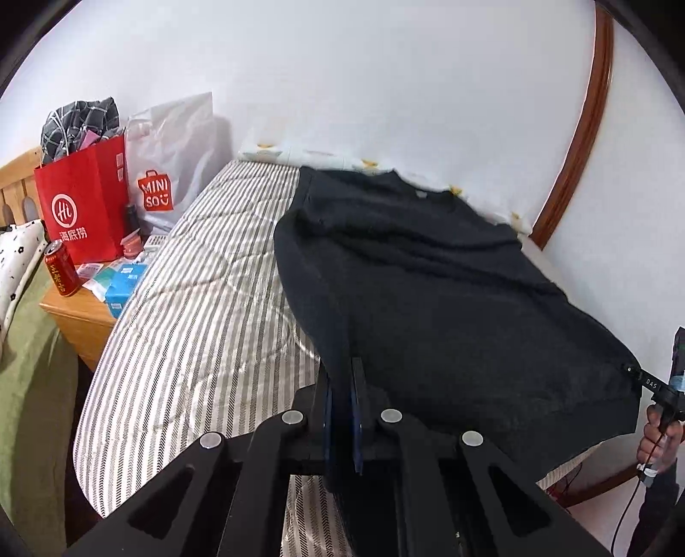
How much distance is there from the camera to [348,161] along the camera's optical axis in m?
0.542

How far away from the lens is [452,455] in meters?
0.063

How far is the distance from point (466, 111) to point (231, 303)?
0.677 m

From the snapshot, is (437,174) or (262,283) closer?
(262,283)

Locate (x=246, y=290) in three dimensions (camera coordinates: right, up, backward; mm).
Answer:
(-88, 6, -247)

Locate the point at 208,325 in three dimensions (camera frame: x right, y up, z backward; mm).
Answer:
(-111, -25, -206)

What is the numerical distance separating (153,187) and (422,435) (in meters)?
0.613

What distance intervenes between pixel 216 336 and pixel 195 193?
425 millimetres

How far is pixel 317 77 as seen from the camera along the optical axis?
0.424 meters

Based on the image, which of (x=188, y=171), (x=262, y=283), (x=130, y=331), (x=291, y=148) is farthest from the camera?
(x=291, y=148)

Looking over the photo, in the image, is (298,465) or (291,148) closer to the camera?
(298,465)

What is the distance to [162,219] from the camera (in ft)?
1.555

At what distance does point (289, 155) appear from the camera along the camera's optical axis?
507mm

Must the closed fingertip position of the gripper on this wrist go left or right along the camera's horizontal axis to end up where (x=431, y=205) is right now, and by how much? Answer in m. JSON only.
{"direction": "right", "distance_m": 0.184}

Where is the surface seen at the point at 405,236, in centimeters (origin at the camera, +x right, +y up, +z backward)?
(8.4, 7.4, -30.9)

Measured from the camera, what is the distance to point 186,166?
1.408 feet

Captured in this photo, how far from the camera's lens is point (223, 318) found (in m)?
0.215

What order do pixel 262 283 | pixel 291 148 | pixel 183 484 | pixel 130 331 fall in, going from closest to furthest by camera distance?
1. pixel 183 484
2. pixel 130 331
3. pixel 262 283
4. pixel 291 148

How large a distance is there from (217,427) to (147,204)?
0.537 m

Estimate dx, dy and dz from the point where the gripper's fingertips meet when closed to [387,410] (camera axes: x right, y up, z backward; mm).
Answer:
(17, -4, 49)

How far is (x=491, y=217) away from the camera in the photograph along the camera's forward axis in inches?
24.44

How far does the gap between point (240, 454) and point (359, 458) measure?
0.119 feet

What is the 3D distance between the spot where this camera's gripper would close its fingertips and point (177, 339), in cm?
14.5

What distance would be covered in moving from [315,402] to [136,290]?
9.24 inches

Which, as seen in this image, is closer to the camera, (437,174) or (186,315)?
(186,315)

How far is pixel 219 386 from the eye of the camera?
0.173 m

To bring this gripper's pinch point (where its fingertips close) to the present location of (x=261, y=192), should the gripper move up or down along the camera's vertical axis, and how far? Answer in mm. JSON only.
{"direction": "up", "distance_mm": 212}
